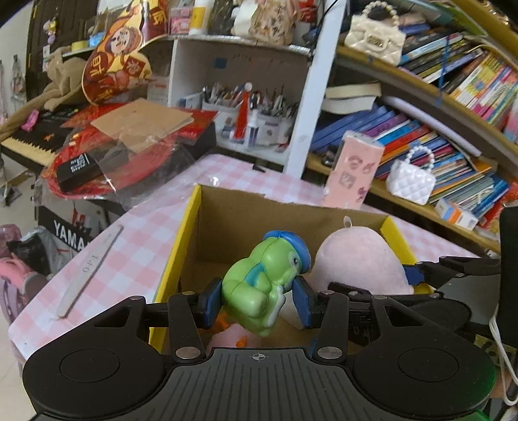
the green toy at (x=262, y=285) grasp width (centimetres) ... 4
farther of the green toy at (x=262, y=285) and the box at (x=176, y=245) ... box
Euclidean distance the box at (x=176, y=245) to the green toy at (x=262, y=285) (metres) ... 0.08
